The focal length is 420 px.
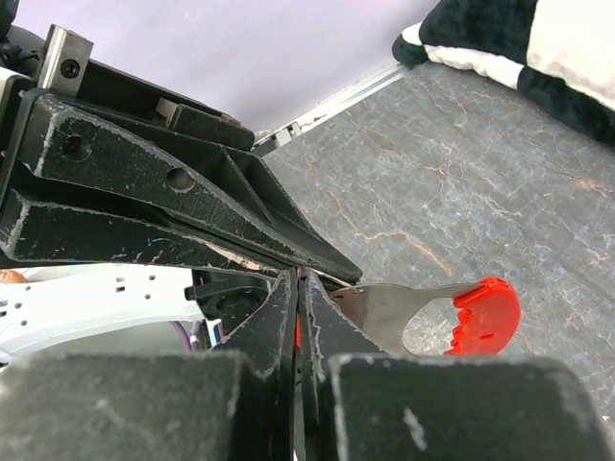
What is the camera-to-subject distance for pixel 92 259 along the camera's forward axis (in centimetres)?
13.7

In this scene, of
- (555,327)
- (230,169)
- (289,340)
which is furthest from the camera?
(555,327)

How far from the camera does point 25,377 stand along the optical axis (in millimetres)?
32

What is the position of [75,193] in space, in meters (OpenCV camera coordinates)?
(-0.074, -0.012, 0.131)

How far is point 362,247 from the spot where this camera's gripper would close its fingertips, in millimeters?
360

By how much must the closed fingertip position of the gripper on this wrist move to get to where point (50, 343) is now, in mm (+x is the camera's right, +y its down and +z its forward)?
(-232, 86, 224)

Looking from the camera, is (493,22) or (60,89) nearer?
(60,89)

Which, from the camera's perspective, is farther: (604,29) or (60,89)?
(604,29)

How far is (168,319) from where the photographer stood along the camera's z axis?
0.40 meters

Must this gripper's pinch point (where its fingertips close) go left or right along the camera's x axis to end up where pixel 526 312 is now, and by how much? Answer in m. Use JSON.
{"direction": "right", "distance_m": 0.218}

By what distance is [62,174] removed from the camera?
0.393 ft

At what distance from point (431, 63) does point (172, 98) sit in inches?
19.93

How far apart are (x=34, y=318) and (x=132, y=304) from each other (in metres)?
0.09

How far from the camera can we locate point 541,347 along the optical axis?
15.40 inches

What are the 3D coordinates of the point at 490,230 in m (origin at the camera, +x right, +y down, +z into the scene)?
(0.200, -0.001, 0.455)

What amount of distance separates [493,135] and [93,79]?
0.47m

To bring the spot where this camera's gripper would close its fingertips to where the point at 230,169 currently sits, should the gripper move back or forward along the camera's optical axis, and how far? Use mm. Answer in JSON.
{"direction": "forward", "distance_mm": 26}

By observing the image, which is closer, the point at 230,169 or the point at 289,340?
the point at 289,340

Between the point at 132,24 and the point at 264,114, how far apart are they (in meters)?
0.23

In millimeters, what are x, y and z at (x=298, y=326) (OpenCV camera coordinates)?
(-2, 22, 96)

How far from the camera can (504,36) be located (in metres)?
0.45

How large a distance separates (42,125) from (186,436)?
11.5 cm

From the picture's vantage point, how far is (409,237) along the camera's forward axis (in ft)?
1.59

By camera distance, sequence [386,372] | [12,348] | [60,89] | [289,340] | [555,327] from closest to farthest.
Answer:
[386,372] < [289,340] < [60,89] < [12,348] < [555,327]

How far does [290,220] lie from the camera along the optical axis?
18.6 centimetres

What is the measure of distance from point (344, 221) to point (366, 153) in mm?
103

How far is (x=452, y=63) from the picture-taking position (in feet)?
1.79
